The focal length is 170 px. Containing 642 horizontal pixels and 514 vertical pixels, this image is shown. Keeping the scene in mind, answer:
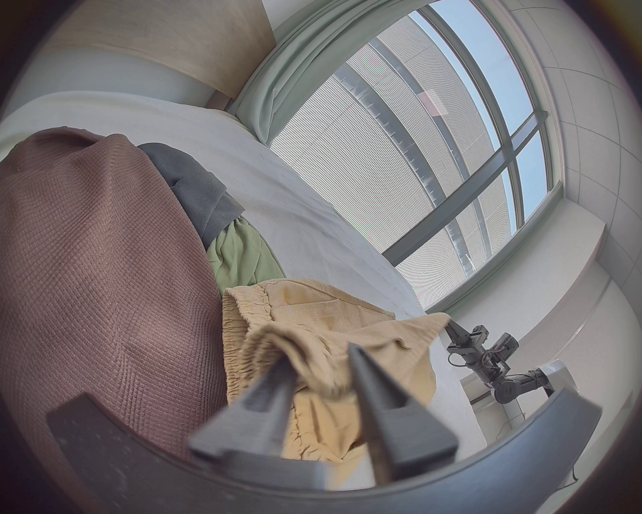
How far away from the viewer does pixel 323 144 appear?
976 millimetres

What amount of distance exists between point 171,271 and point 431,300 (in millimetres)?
2215

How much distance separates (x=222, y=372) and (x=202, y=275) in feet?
0.23

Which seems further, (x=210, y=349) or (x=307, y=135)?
(x=307, y=135)

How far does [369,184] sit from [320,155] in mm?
396

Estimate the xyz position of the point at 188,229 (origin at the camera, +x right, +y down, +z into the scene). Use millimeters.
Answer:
(-106, -23, 116)

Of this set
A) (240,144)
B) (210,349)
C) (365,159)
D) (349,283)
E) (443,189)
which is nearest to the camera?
(210,349)

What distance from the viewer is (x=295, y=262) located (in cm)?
29.8

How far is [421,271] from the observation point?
1541 millimetres

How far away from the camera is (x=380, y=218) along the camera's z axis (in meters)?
1.32

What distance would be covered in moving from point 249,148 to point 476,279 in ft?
7.60

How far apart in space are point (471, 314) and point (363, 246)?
1.72 metres

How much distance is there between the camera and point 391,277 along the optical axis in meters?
0.97

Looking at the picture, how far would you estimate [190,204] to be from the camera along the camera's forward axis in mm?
128

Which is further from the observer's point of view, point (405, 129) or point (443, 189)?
point (443, 189)

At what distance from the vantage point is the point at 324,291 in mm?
238

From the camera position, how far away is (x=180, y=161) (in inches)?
5.51

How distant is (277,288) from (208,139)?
43.3cm

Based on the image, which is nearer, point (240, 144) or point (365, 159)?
point (240, 144)

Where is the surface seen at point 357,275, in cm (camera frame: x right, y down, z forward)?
(11.0, 5.3, 50.6)

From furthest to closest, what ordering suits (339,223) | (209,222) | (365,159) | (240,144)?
(365,159) > (339,223) > (240,144) > (209,222)

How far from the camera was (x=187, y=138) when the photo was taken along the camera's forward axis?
25.3 cm

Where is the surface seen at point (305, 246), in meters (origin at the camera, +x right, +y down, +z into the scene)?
(-0.033, -0.023, 0.364)
